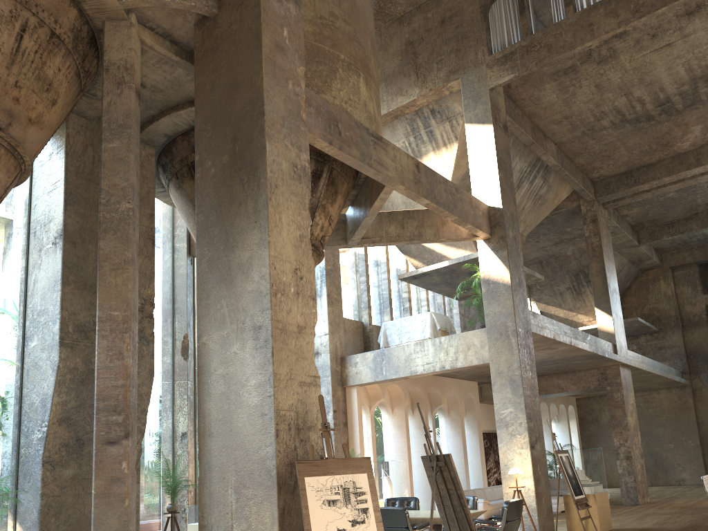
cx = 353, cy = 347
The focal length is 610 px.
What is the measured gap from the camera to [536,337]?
12.4 meters

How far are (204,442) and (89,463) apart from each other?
2.90m

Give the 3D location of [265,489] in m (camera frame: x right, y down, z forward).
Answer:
(-0.77, 1.23, 5.27)

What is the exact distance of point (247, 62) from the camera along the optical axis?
6132mm

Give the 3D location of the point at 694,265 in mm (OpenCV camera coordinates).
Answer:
(13859, -3358, 24730)

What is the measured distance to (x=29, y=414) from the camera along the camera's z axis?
25.6 feet

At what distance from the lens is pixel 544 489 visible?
11080mm

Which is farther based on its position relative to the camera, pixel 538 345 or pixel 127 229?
pixel 538 345

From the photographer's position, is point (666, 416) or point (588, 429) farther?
point (588, 429)

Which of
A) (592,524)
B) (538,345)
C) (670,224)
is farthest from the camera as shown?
(670,224)

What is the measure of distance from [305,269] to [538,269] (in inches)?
766

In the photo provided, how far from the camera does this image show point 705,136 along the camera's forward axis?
15.8 m

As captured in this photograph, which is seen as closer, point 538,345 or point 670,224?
point 538,345

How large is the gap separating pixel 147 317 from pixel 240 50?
13.0 ft

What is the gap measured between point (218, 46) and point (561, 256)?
61.9 ft

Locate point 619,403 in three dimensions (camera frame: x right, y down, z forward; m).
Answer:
(7.41, 1.55, 16.93)

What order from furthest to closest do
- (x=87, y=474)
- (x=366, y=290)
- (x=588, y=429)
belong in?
(x=588, y=429)
(x=366, y=290)
(x=87, y=474)

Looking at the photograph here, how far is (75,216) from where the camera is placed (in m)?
7.95

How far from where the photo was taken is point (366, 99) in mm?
9222

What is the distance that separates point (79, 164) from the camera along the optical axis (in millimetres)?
8122

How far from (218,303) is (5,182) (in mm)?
2671

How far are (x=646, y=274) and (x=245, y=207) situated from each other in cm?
2381

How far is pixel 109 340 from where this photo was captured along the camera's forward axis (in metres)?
5.88
